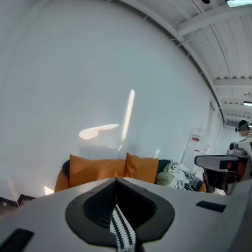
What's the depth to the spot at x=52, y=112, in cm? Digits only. 58.1
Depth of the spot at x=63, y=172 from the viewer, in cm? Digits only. 59.4
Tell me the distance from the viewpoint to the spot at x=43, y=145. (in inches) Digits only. 21.9
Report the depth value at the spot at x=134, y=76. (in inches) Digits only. 35.9
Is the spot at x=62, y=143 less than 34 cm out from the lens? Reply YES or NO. NO.
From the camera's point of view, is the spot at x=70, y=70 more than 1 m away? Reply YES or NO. NO.
